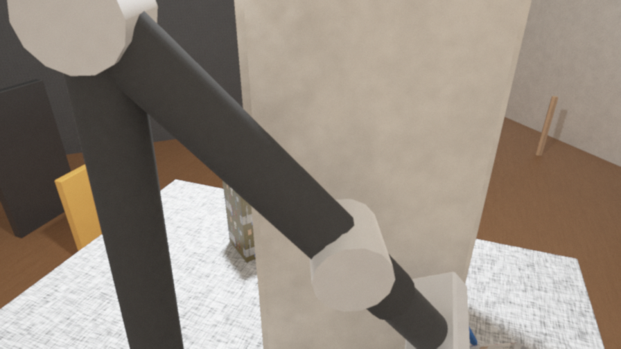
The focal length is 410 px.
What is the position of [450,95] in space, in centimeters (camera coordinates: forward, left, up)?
(40.6, -13.7, 7.8)

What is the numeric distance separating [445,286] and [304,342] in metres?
0.222

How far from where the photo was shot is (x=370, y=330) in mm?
555

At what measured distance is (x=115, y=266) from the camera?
1.094ft

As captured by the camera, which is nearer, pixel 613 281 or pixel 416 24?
pixel 416 24

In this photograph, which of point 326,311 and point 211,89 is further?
point 326,311

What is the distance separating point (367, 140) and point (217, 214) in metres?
0.650

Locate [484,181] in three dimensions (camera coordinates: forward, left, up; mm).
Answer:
(458, -192, -8)

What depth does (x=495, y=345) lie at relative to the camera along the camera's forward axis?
0.455m

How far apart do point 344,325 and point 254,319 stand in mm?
220

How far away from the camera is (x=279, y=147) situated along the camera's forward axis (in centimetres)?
30.2

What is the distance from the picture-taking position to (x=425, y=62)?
0.389 meters

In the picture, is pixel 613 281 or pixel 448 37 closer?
pixel 448 37

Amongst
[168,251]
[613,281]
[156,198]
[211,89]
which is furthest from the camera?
[613,281]

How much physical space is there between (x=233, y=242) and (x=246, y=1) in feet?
1.997

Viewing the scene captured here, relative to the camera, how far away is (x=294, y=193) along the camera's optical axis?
0.297 metres

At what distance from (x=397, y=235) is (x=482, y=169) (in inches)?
4.69

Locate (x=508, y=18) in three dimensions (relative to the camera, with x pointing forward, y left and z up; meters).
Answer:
(0.376, -0.180, 0.142)

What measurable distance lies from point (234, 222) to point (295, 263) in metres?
0.369

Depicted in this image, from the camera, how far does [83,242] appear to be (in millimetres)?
2130

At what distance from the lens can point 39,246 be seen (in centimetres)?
231.1

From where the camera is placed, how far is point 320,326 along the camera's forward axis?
0.544 meters

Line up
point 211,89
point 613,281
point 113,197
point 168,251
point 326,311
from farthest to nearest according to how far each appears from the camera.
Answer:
point 613,281, point 326,311, point 168,251, point 113,197, point 211,89
